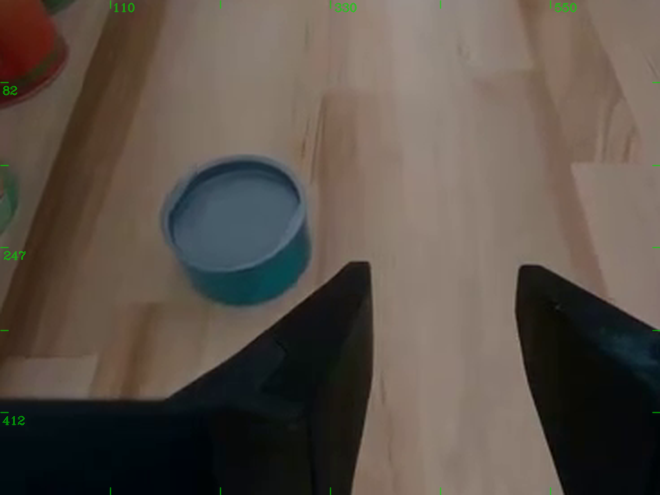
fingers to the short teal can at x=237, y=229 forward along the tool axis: 14 centimetres.
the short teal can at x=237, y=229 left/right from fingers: Left: 8 centimetres.
